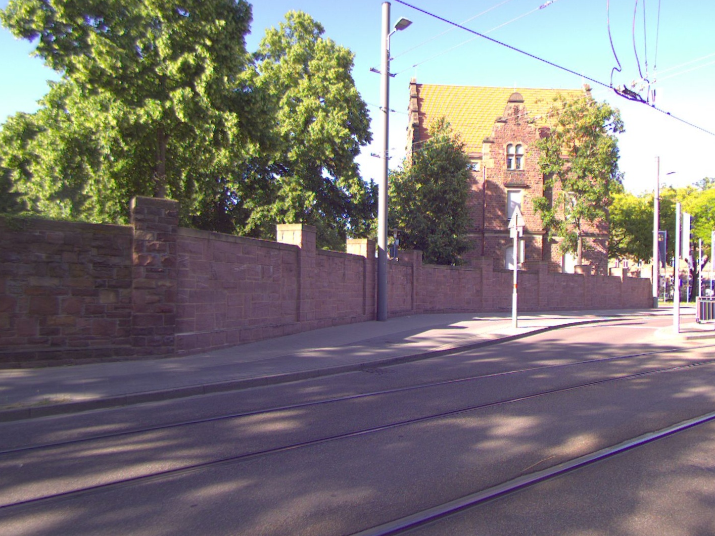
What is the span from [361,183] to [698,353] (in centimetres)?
2435

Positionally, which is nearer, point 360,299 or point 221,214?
point 360,299

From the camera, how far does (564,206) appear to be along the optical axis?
3720 cm

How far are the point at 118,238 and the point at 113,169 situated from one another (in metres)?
12.9

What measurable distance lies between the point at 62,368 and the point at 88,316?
107cm

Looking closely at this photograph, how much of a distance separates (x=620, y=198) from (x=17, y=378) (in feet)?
211

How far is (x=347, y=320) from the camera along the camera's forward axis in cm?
1548

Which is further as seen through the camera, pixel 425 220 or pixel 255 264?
pixel 425 220

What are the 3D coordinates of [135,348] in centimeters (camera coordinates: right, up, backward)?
(-389, -137, -897)

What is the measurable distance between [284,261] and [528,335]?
7.35 meters

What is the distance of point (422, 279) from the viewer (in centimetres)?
2172

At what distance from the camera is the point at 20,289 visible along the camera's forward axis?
326 inches

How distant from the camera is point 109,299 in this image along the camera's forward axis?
8.87 metres

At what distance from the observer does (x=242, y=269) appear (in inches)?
438

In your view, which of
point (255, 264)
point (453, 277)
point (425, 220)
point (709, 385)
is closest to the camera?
point (709, 385)

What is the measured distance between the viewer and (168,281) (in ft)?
30.3

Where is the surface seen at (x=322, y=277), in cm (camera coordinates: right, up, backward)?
(-97, -26, -1430)

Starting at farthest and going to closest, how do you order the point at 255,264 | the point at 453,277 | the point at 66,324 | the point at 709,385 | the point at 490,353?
the point at 453,277
the point at 255,264
the point at 490,353
the point at 66,324
the point at 709,385

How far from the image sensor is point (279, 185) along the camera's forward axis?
32.4 metres

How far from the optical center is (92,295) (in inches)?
345

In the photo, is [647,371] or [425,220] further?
[425,220]

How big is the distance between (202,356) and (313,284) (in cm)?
517

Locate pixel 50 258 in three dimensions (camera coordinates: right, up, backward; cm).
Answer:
(-501, 14, -846)
